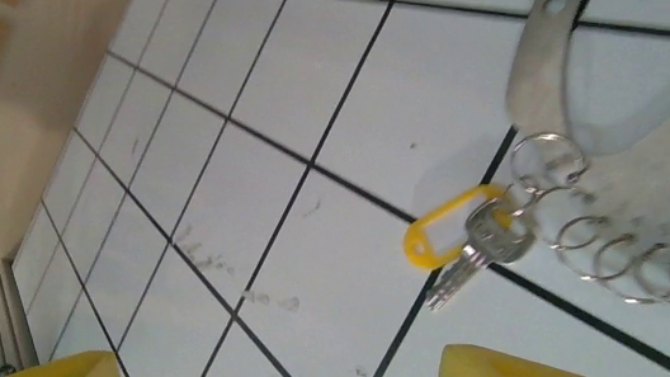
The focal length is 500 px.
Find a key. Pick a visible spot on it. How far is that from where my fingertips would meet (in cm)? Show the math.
Where the fingertips would meet: at (278, 374), depth ≈ 9.3 cm
Key: at (491, 241), depth ≈ 19.6 cm
Forward = object depth - fingertip depth = 19.6 - 9.3 = 10.3 cm
Right of the fingertips ≈ 8.6 cm
Down from the fingertips ≈ -1.4 cm
Distance = √(forward² + right² + down²) = √(10.3² + 8.6² + (-1.4)²) = 13.5 cm
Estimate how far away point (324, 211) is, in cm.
26.9
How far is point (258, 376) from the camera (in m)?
0.269
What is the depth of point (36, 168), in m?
0.654
